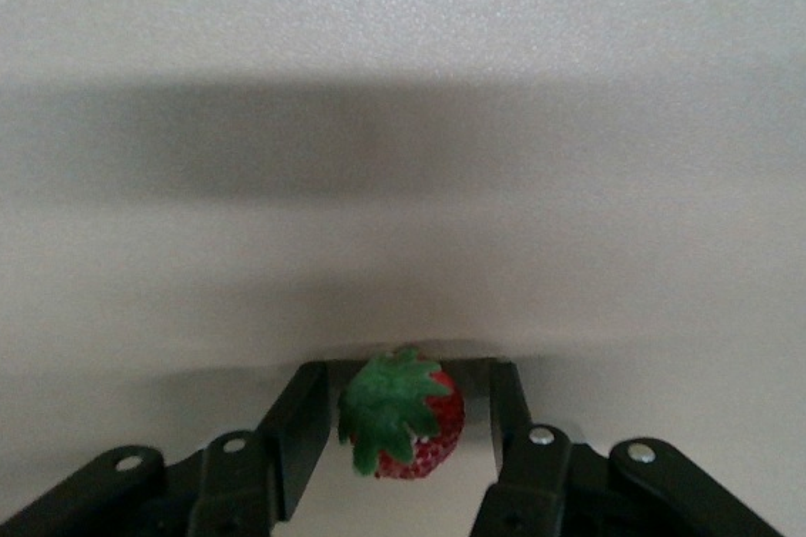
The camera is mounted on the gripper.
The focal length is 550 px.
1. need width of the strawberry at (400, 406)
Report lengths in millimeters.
Around 32 mm across.
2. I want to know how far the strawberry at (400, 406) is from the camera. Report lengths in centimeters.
Its depth is about 13.7 cm.
